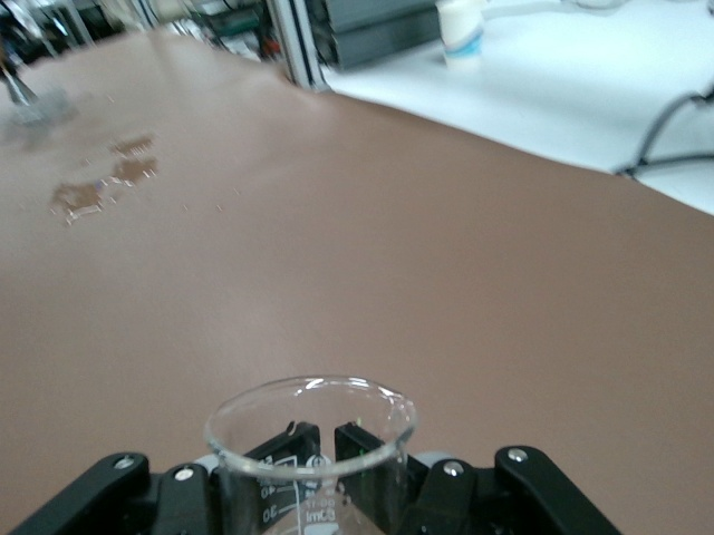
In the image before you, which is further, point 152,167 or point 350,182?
point 152,167

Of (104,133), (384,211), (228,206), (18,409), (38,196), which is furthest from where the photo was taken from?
(104,133)

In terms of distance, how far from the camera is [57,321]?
1.161 ft

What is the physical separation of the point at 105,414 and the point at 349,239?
8.48 inches

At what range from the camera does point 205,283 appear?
13.98 inches

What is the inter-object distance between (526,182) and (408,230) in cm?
11.8

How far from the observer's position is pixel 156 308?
343mm

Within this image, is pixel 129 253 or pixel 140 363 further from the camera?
pixel 129 253

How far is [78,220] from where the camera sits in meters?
0.486

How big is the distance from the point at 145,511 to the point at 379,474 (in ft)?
0.178

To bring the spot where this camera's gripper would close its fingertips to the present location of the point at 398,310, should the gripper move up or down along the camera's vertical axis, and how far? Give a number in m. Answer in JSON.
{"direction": "up", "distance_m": 0.032}

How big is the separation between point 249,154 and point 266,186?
9.9 centimetres

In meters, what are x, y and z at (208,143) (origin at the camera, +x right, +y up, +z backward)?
(-0.207, 0.172, -0.587)

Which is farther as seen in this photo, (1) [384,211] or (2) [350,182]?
(2) [350,182]

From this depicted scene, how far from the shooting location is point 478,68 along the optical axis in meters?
0.654

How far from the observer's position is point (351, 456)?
12.4 cm

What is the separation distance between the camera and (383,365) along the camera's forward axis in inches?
10.39

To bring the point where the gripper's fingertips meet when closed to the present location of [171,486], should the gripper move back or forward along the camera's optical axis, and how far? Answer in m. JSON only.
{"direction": "back", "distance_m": 0.060}

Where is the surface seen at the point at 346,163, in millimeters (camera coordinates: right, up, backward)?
(-14, 115, -470)

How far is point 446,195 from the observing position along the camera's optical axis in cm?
38.8

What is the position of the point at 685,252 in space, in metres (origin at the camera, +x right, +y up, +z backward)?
(0.219, 0.011, -0.287)

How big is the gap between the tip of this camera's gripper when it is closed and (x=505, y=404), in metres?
0.112

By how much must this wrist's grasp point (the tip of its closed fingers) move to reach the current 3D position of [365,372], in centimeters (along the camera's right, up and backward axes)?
(1.4, -0.3, -9.8)

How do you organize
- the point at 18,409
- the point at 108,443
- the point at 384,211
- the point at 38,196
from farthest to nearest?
the point at 38,196 > the point at 384,211 > the point at 18,409 > the point at 108,443

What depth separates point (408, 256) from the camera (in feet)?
1.100

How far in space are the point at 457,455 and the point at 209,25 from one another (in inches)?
53.79

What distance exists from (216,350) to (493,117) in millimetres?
414
